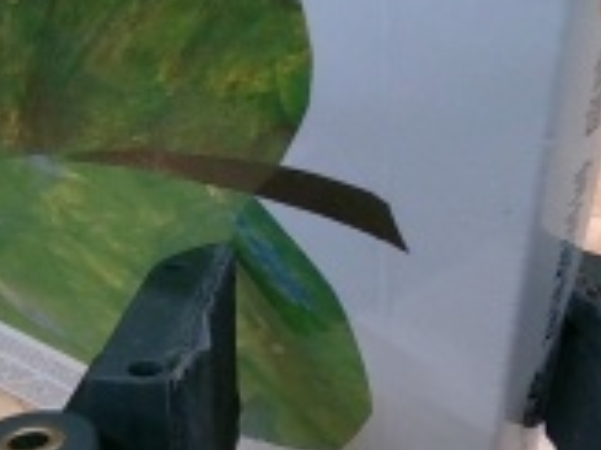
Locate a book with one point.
(27, 64)
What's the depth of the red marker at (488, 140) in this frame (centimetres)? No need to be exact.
I can't find the red marker in this picture.
